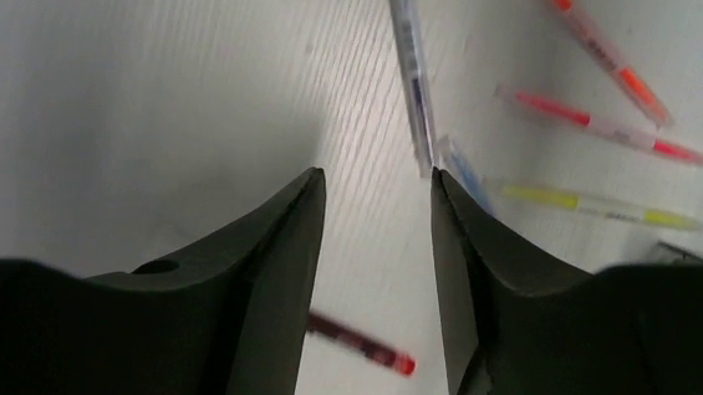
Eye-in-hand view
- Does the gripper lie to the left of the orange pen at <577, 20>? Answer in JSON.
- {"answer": true}
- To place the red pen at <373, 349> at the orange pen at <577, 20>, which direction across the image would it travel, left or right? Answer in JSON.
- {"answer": "right"}
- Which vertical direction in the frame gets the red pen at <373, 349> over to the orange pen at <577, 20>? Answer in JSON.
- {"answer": "up"}
